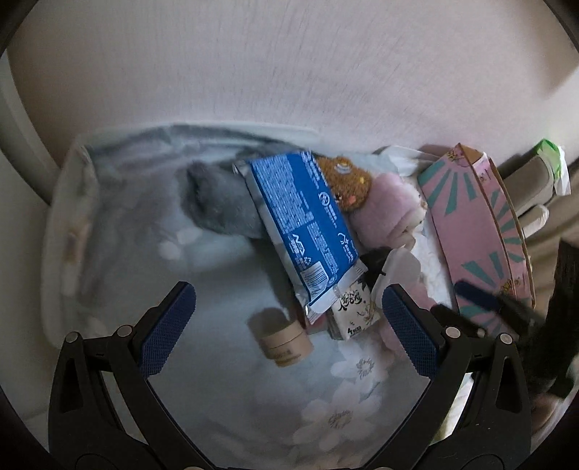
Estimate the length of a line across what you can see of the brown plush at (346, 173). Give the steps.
True size ≈ 6.1 cm
Edge pixels: (338, 156), (362, 206)
Apparent size = √((362 - 338)² + (206 - 156)²) = 55 px
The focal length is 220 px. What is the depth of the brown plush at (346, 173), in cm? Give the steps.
Distance from the camera = focal length × true size / apparent size = 220 × 6.1 / 55 = 24.4 cm
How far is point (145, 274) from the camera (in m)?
0.154
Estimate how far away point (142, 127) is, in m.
0.171
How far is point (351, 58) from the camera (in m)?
0.146
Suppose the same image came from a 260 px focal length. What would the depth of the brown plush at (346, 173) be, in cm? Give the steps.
Distance from the camera = focal length × true size / apparent size = 260 × 6.1 / 55 = 28.8 cm
